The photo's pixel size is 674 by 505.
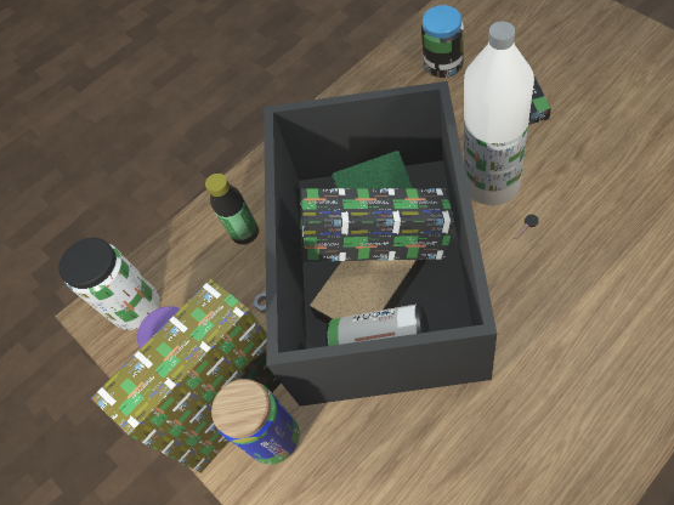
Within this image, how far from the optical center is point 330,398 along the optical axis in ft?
2.89

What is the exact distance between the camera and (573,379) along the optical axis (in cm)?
84.9

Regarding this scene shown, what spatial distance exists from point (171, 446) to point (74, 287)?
0.818 feet

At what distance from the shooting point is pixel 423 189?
2.905ft

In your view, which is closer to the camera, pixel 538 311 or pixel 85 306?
pixel 538 311

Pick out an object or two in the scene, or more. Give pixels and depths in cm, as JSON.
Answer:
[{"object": "bottle", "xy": [497, 118], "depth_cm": 81.7}, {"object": "box", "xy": [374, 223], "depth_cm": 83.9}, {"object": "jar", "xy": [442, 41], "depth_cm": 105.6}]

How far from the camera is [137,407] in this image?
70.9cm

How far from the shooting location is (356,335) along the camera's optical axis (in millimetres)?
816

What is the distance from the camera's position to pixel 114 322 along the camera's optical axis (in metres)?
0.97

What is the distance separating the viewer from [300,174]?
1059 mm

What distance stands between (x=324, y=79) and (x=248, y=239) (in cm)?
140.8

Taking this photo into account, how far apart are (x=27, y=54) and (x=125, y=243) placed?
1005mm

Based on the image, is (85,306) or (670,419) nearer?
(670,419)

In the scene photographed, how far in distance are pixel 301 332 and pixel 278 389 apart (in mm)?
83

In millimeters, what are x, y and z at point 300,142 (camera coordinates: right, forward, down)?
(-53, 990, -164)

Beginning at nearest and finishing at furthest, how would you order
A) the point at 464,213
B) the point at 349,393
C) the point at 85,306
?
the point at 464,213
the point at 349,393
the point at 85,306

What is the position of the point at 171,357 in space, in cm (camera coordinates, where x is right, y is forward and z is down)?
(-17.5, 72.9, 11.2)

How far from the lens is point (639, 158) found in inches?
38.99
